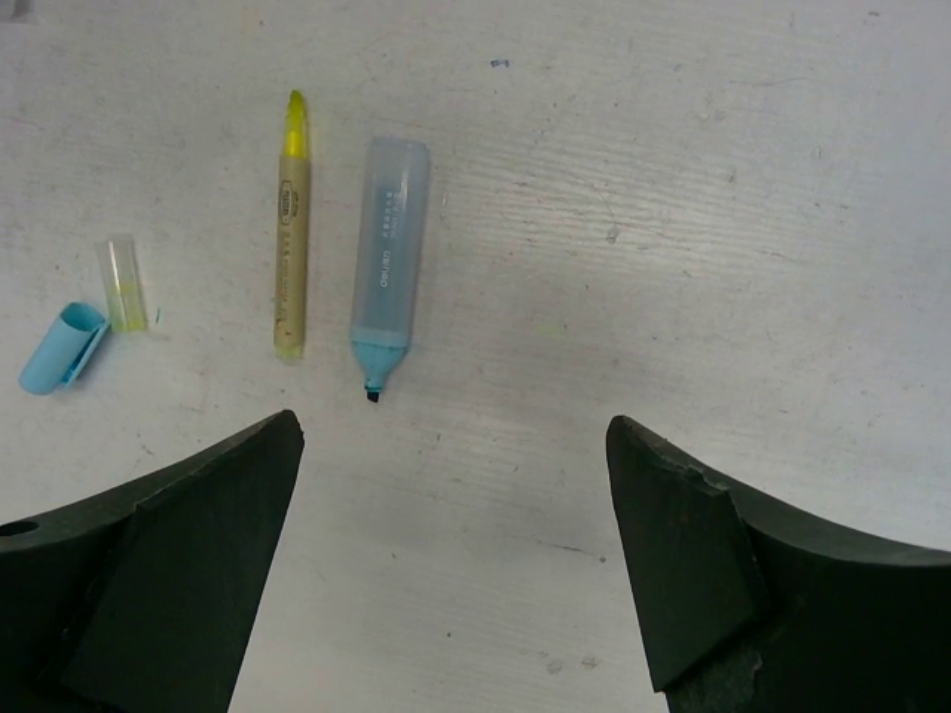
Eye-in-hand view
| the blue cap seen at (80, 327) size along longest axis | 4.3 centimetres. |
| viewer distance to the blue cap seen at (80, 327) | 24.3 centimetres. |
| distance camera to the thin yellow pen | 22.6 centimetres. |
